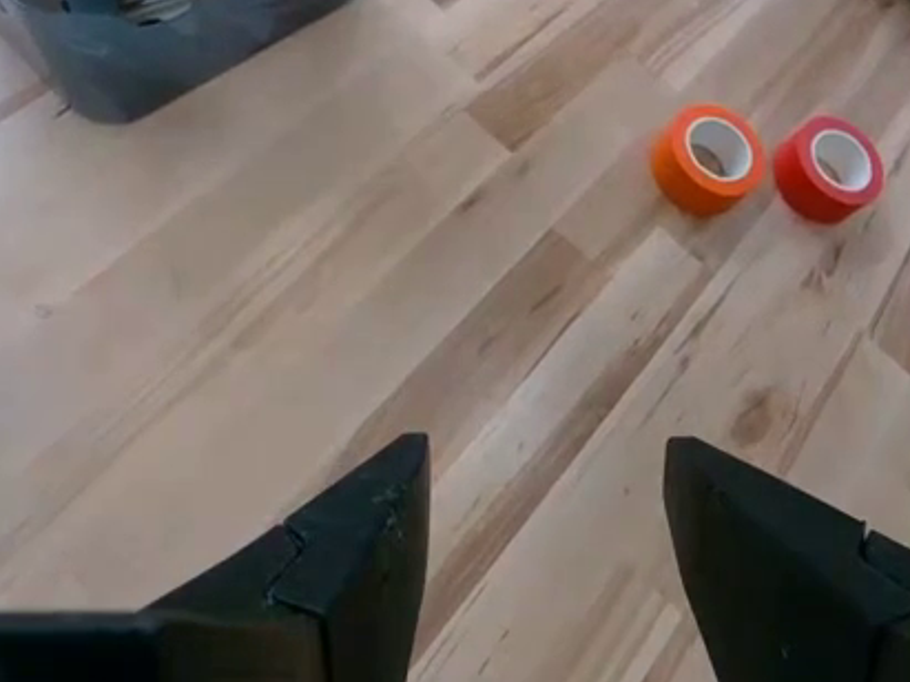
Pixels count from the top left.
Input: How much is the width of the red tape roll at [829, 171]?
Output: 6.7 centimeters.
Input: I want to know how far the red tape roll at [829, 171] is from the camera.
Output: 45.0 centimeters.
